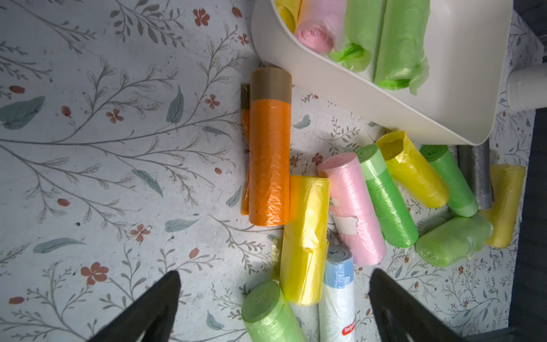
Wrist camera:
Prompt: Gripper stays still; the yellow roll at pixel <304, 250> moves. Left or right in the image to align?
Response: Left

Prompt: In relation to the yellow roll at pixel <304, 250>, is the green roll at pixel <399, 230> right or left in the image?
Response: Right

Prompt: Would the gripper's fingertips need to travel 97 millimetres or less in a straight line to reach the pink roll at pixel <352, 208>? Return a boolean.
Response: False

Prompt: Is advancing the gripper 100 millimetres too little to take its fingertips up to the green roll at pixel <399, 230>? Return a boolean.
Response: True

